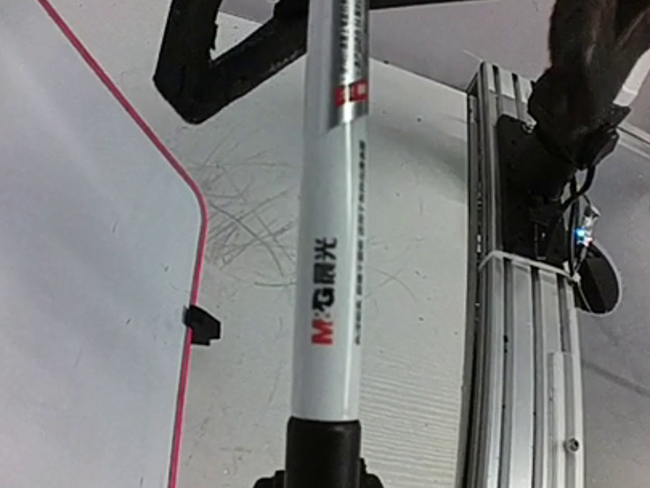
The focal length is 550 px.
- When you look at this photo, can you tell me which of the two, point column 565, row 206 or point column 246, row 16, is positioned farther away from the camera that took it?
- point column 246, row 16
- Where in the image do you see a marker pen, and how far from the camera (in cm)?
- column 333, row 212, 8.0 centimetres
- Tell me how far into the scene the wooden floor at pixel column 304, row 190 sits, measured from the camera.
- wooden floor not visible
